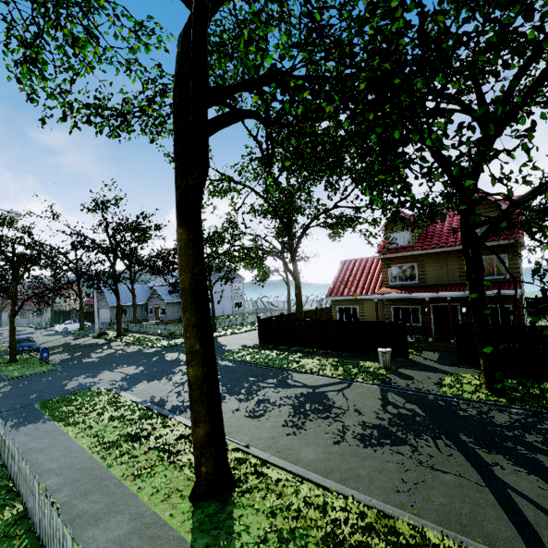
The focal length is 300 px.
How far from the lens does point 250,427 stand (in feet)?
31.7

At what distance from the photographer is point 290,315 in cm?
2706

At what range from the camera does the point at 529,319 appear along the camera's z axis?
1074 inches

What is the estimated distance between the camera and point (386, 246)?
72.7ft

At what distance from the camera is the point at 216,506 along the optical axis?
19.7ft

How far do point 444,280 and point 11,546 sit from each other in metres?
22.1

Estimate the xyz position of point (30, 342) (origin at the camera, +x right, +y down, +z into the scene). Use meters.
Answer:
(-22.87, 6.48, 27.61)

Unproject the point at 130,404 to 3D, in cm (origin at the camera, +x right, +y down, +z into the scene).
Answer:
(-596, 544, 1219)

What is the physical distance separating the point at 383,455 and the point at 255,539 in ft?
13.2

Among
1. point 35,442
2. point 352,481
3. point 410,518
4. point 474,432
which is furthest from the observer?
point 35,442

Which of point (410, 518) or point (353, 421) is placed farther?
point (353, 421)

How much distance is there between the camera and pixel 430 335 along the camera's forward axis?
18.6 metres

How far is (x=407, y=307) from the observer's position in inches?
837

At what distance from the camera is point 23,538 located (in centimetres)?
541

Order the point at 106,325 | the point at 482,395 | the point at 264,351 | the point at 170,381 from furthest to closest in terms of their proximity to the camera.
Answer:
the point at 106,325, the point at 264,351, the point at 170,381, the point at 482,395

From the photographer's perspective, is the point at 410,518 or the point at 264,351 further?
the point at 264,351

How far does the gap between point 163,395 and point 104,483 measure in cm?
636

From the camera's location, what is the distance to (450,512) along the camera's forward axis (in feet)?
18.5

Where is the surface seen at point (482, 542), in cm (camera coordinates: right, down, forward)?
(354, 457, 497)

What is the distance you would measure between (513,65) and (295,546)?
30.2 ft

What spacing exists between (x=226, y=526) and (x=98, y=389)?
39.9ft

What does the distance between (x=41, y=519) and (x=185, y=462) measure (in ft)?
10.3

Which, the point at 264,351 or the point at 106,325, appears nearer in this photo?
the point at 264,351
